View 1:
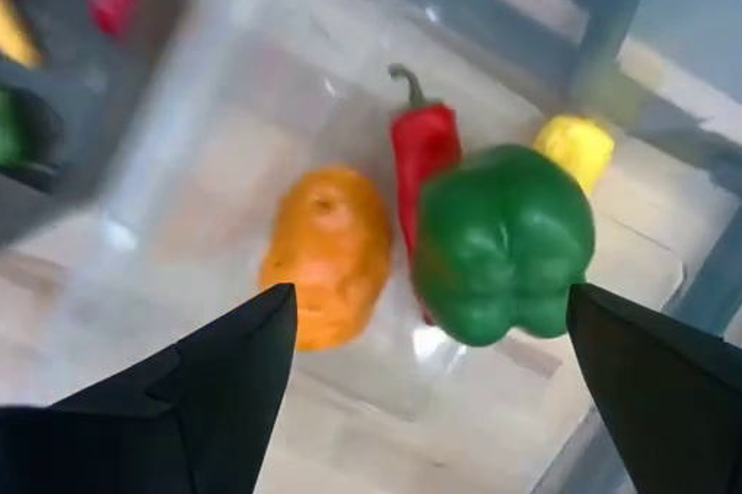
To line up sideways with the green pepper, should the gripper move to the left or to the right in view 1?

right

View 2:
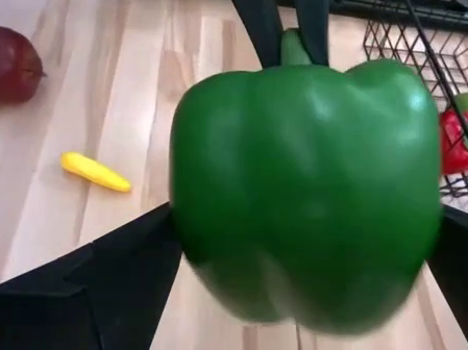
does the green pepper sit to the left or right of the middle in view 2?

right

